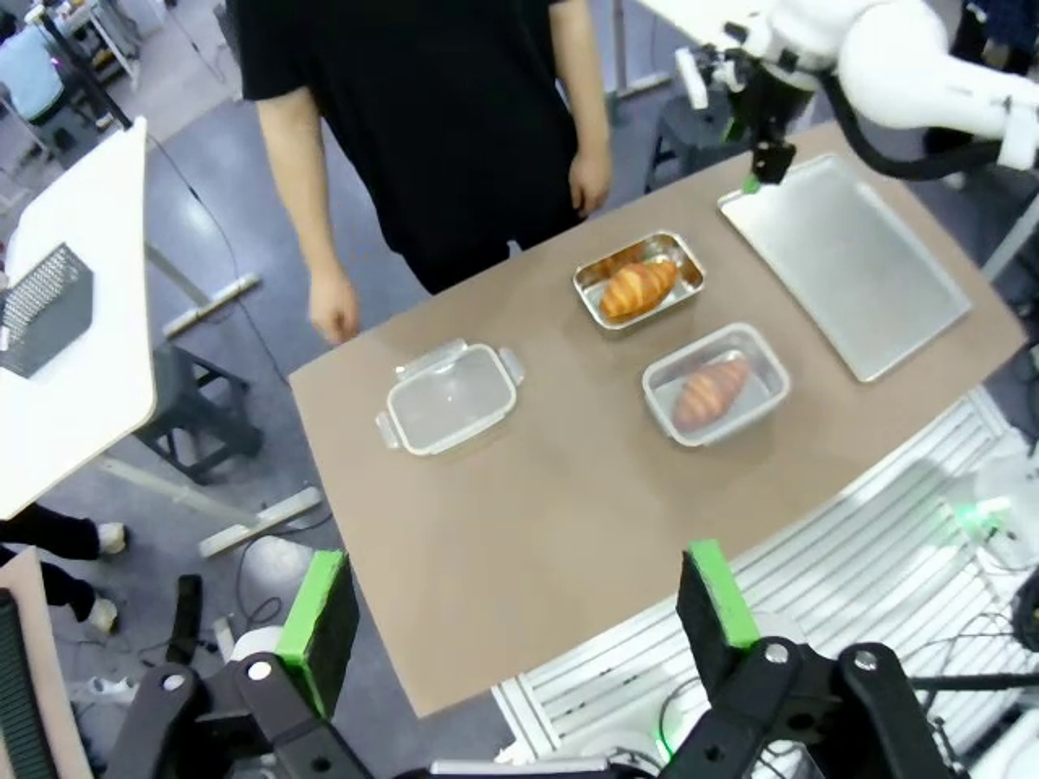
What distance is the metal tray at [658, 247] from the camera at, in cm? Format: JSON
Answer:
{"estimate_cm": 91.8}
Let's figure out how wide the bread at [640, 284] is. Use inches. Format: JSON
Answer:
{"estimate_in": 3.2}
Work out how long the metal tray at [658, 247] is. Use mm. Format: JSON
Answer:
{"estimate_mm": 189}
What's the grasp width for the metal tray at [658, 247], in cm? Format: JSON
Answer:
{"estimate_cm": 11.6}
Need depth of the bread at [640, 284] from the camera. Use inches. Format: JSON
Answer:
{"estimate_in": 34.3}
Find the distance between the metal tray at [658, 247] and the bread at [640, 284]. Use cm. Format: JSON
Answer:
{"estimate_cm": 9.6}
